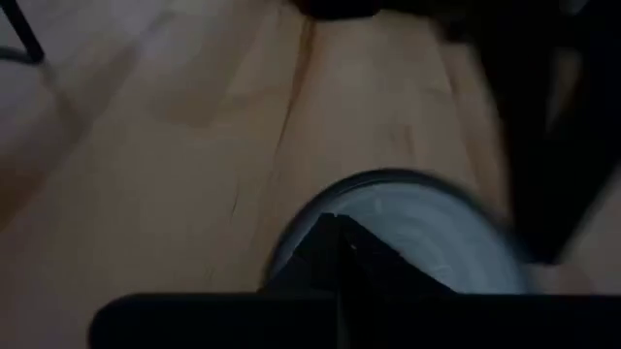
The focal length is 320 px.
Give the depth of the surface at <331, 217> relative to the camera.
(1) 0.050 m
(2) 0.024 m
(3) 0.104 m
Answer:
(3)
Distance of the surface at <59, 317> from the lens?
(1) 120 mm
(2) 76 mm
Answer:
(1)
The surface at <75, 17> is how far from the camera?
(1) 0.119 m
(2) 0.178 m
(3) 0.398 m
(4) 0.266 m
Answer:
(4)
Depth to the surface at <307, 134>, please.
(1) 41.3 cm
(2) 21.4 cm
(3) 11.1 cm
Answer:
(2)
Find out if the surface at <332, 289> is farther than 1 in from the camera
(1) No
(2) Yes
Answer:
(2)
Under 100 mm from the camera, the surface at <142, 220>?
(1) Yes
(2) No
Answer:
(2)
